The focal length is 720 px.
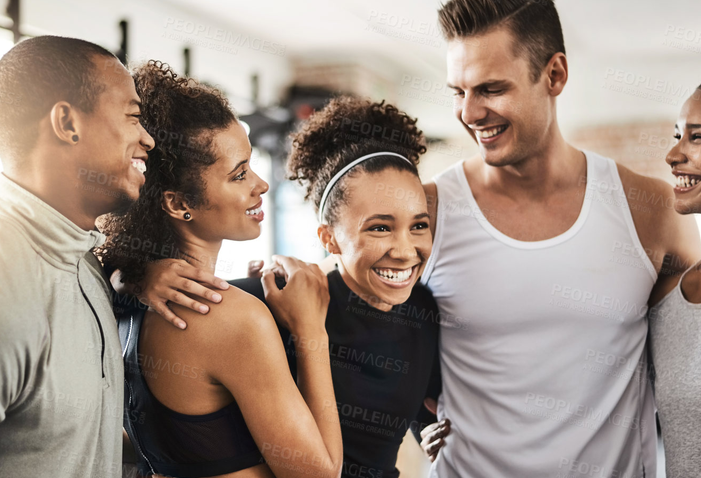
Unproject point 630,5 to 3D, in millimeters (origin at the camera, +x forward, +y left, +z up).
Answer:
(5478, -2136, 1780)

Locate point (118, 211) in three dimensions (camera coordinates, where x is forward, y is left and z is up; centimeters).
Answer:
(126, 40, 5)

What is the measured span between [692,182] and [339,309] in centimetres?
83

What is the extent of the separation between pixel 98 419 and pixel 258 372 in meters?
0.28

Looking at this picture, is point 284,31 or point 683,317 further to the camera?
point 284,31

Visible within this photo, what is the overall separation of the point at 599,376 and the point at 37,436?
121 centimetres

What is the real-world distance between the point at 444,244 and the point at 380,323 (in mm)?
275

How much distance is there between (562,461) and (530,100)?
34.0 inches

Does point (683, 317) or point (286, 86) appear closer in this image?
point (683, 317)

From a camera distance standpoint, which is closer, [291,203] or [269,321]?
[269,321]

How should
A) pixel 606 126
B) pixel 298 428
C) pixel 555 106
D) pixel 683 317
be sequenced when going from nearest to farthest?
pixel 298 428
pixel 683 317
pixel 555 106
pixel 606 126

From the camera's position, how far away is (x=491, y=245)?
5.71ft

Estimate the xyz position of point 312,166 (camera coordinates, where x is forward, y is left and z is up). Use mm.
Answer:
(1806, 95, 181)

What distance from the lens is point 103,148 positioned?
120cm

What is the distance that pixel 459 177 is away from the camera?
1.87m

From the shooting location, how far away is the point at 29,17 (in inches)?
165

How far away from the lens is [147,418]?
1.36 m

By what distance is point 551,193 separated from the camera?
1.82 metres

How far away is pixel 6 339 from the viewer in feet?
3.34

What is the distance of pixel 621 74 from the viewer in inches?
286

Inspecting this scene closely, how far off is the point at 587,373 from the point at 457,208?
19.9 inches

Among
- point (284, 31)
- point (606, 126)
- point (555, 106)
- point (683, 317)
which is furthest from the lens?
point (606, 126)

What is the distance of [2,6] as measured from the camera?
4.03m
